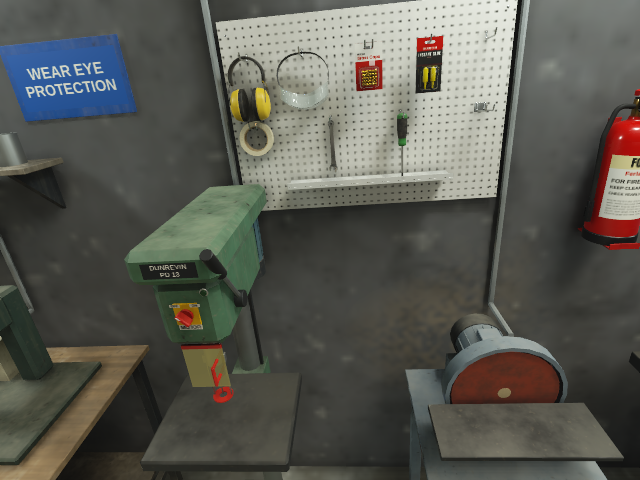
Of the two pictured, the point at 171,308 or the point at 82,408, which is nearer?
the point at 171,308

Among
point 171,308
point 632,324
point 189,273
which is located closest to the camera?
point 189,273

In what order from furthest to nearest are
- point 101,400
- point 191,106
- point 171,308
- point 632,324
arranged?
1. point 632,324
2. point 101,400
3. point 191,106
4. point 171,308

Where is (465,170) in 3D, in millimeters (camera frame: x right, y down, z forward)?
(502, -240, 1279)

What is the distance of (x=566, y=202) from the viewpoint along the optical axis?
4.351ft

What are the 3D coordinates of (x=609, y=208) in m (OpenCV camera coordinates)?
(0.918, -0.100, 1.175)

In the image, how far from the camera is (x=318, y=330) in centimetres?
161.7

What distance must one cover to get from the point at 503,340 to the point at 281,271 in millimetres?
835

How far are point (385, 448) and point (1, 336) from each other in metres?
1.74

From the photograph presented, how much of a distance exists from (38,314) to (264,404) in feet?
4.00

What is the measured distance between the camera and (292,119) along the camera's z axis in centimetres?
124.7

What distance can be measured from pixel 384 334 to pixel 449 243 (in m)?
0.49

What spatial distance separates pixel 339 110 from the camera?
122.7 cm

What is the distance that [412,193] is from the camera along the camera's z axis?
1323 mm

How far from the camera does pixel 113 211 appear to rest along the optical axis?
1.45 metres

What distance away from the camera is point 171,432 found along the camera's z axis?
43.69 inches

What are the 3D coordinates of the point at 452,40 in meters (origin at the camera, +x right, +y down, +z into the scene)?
(0.403, -0.606, 1.126)

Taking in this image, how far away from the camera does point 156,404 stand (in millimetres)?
1751

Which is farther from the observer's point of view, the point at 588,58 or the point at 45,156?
the point at 45,156

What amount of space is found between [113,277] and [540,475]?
5.453 ft

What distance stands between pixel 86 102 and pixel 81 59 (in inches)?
5.33

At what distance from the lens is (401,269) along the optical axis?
4.835 feet
